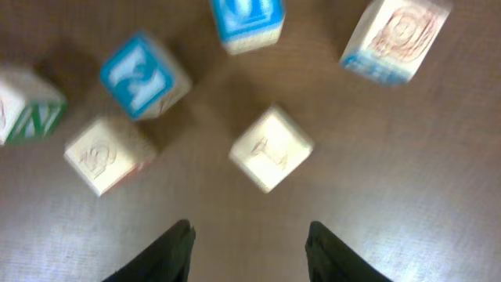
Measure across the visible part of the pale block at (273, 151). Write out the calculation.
Real size ≈ 3.2 cm
Edges: (248, 126), (293, 171)
Apparent size = √((293 − 248)² + (171 − 126)²) = 64 px
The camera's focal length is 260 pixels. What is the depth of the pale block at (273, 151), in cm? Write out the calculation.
Distance = focal length × real size ÷ apparent size = 260 × 3.2 ÷ 64 = 13.0 cm
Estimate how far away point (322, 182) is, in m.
0.162
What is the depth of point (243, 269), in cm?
17.4
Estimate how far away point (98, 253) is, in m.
0.180
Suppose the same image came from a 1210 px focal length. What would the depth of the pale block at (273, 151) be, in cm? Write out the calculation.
Distance = focal length × real size ÷ apparent size = 1210 × 3.2 ÷ 64 = 60.5 cm
